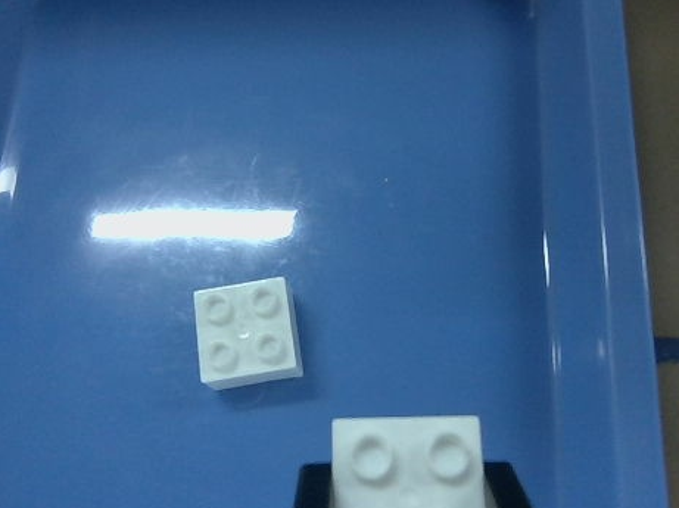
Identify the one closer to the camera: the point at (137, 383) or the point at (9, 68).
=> The point at (137, 383)
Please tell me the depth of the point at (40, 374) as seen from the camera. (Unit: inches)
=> 9.9 in
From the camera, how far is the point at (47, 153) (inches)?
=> 11.0 in
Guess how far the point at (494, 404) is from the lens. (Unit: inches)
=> 9.2 in
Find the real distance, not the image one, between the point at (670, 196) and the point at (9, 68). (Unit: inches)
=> 10.7 in
